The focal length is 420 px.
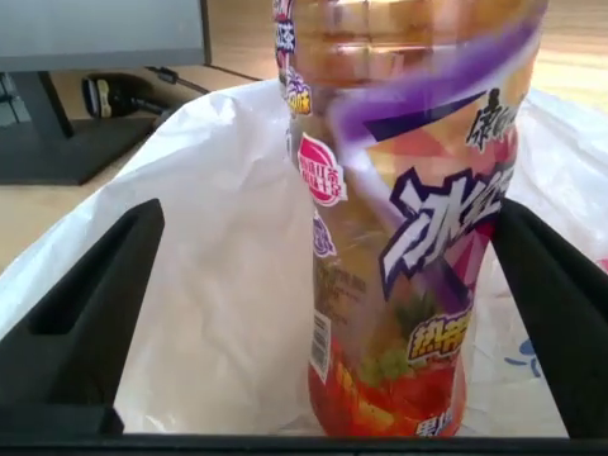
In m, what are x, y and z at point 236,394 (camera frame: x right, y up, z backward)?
(-0.029, -0.070, -0.172)

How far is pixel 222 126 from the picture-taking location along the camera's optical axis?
0.143 metres

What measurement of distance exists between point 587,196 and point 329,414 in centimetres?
17.1

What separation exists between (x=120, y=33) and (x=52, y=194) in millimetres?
174

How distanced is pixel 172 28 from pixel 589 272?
40.2 cm

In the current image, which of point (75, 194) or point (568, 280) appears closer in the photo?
point (568, 280)

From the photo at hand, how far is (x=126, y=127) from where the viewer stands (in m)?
0.525

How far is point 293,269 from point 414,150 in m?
0.119

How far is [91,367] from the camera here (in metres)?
0.074

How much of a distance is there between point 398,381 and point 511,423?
0.294 ft

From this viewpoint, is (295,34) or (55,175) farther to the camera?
(55,175)

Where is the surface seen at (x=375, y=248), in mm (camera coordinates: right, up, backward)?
(17, -5, -101)

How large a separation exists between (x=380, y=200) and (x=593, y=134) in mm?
177

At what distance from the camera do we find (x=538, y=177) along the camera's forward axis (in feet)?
0.716

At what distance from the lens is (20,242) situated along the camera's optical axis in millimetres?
333

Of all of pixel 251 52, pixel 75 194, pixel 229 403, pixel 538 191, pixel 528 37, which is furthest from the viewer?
pixel 251 52

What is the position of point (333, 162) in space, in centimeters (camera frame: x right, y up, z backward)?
(0.7, 1.5, -9.3)

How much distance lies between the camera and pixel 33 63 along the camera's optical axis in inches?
16.76

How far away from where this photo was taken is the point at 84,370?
0.070 metres

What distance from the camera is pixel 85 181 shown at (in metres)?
0.420

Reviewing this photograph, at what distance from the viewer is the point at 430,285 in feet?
0.345

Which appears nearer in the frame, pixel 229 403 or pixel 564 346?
pixel 564 346

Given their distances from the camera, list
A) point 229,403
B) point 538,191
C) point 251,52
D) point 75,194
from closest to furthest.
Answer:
point 229,403
point 538,191
point 75,194
point 251,52
